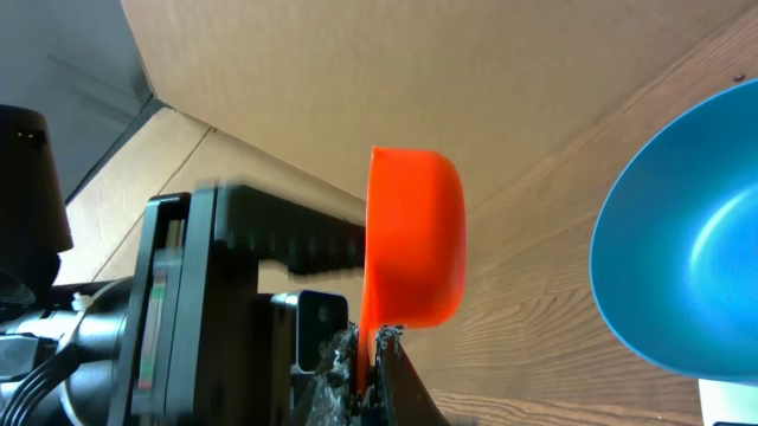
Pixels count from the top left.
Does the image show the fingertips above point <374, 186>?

No.

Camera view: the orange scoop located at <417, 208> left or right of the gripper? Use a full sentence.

Measured against the claw, the orange scoop located at <417, 208> lies right.

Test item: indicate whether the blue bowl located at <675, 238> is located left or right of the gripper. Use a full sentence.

To grasp the blue bowl located at <675, 238>, the jaws have to slide right.

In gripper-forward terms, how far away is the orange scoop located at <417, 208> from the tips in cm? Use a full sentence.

The forward distance from the fingertips along the tool axis to the orange scoop located at <417, 208> is 1.5 centimetres.

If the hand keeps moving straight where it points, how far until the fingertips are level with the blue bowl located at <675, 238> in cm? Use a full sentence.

Ignoring sideways offset, the blue bowl located at <675, 238> is ahead of the fingertips along the approach axis by 17.1 centimetres.

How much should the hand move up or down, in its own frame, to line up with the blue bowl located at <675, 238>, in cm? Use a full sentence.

The gripper's vertical error to the blue bowl located at <675, 238>, expressed in its own frame, is 6.0 centimetres down.

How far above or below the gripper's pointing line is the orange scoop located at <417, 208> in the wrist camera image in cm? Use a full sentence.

Relative to where the jaws point in the wrist view, the orange scoop located at <417, 208> is 3.2 centimetres up.

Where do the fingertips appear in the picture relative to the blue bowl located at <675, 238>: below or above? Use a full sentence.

The fingertips appear below the blue bowl located at <675, 238> in the picture.

